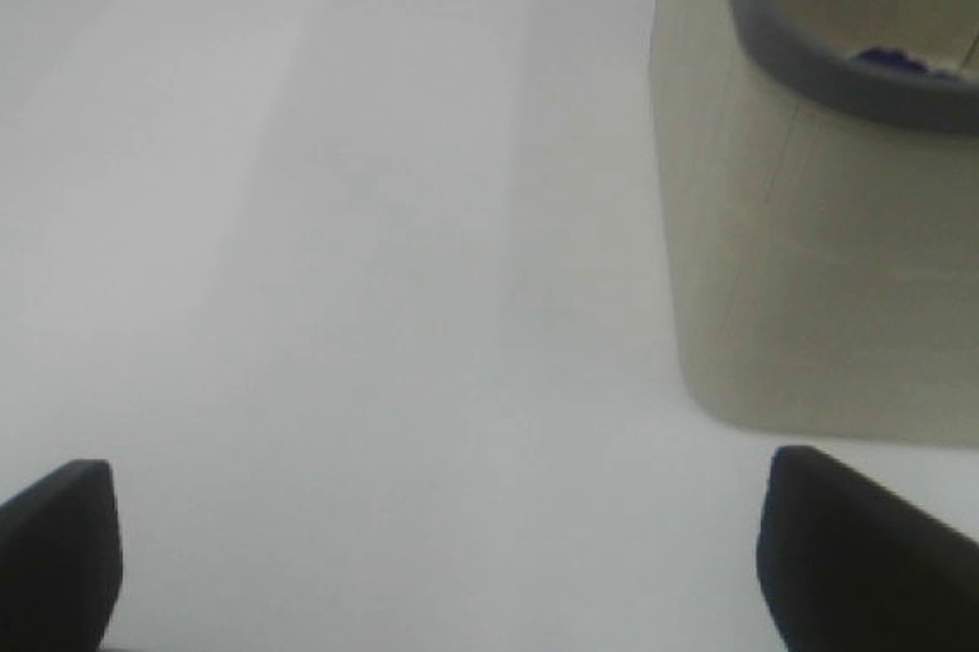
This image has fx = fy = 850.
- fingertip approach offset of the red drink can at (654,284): can't see any red drink can
